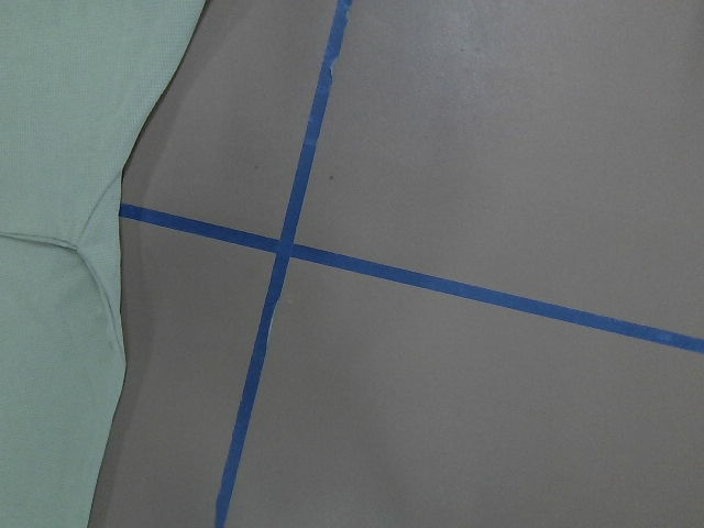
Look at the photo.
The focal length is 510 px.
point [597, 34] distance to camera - 362 mm.
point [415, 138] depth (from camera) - 365 mm.
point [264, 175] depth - 366 mm.
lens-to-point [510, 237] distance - 366 mm.
